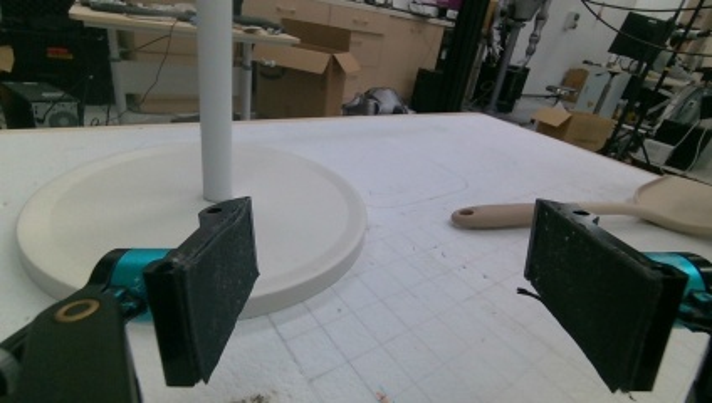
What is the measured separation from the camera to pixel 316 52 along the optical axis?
2132mm

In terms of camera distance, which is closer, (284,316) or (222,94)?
(284,316)

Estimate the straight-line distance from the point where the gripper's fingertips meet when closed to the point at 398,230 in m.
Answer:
0.162

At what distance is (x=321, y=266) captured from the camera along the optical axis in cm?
20.5

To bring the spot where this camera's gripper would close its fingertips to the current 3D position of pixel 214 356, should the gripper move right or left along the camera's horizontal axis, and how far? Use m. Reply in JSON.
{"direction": "left", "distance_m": 0.039}

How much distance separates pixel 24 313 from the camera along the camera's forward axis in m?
0.161

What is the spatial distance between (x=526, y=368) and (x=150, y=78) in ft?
6.480

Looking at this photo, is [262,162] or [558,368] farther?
[262,162]

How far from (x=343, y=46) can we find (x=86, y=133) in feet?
7.577

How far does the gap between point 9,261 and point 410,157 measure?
13.68 inches

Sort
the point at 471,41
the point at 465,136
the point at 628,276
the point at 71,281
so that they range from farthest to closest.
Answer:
1. the point at 471,41
2. the point at 465,136
3. the point at 71,281
4. the point at 628,276

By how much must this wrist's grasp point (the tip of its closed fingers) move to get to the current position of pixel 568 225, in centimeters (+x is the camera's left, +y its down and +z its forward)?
(-4.0, -0.2, -2.9)

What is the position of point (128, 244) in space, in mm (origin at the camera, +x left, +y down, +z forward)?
(123, 23, 196)

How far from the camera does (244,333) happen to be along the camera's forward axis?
170 mm

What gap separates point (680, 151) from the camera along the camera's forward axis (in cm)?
284.1

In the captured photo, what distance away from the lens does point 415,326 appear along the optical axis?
190 mm

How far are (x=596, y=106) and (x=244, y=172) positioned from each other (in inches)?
161.41

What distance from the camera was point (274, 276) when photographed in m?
0.192

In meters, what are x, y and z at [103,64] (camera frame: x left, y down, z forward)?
(1.540, -0.833, 2.200)

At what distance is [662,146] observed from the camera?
2829 mm

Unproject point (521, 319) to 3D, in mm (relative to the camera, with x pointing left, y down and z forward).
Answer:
(-94, 67, 206)

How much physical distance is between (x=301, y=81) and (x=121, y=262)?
236.1 cm

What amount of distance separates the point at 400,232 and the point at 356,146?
180mm

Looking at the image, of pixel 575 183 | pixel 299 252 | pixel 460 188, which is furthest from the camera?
pixel 575 183

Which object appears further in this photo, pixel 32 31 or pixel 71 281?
pixel 32 31

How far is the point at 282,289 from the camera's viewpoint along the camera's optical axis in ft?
0.606

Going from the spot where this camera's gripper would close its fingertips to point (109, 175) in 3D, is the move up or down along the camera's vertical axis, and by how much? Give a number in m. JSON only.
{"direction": "up", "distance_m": 0.026}
